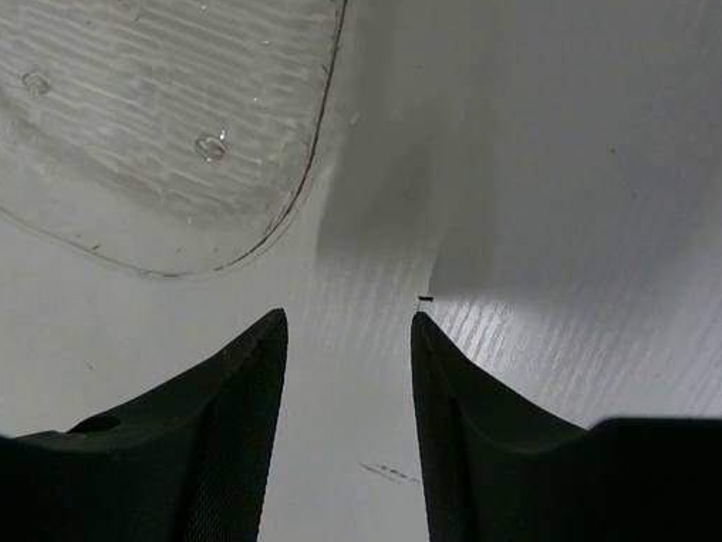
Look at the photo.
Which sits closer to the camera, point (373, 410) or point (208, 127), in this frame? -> That's point (208, 127).
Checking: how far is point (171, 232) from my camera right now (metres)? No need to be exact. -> I'd say 0.18 m.
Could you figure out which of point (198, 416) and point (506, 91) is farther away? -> Point (506, 91) is deeper.
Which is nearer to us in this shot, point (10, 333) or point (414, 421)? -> The nearer one is point (414, 421).
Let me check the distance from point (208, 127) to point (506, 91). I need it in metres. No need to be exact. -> Somewhere around 0.08 m.
